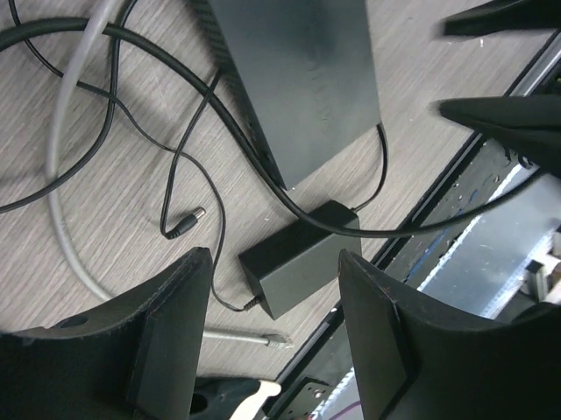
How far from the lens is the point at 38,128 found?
17.8 centimetres

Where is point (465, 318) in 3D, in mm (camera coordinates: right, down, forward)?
(39, 22, 72)

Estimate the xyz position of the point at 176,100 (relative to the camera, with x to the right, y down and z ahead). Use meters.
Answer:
(-0.064, -0.069, 0.210)

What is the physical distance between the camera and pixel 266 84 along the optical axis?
0.206 meters

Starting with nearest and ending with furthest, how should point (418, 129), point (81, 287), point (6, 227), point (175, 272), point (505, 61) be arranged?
point (175, 272) → point (6, 227) → point (81, 287) → point (418, 129) → point (505, 61)

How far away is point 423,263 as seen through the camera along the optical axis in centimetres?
48.4

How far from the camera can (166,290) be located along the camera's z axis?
94mm

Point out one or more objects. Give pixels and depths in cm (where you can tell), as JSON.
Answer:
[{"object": "thick black cord", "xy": [249, 152]}, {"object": "loose barrel connector", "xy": [186, 223], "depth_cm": 23.8}, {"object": "adapter brick", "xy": [298, 254], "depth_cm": 28.1}, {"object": "grey cable", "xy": [55, 205]}]

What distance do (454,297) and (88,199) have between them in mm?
607

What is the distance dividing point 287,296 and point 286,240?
4.8cm

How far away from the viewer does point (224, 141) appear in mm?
240

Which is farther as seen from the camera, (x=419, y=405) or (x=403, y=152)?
(x=403, y=152)

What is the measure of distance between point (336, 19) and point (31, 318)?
271mm

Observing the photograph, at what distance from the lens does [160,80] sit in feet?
0.656

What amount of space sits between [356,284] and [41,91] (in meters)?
0.179

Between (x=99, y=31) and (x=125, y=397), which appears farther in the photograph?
(x=99, y=31)

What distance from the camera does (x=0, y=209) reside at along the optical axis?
16.9cm

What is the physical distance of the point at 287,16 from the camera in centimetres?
19.6
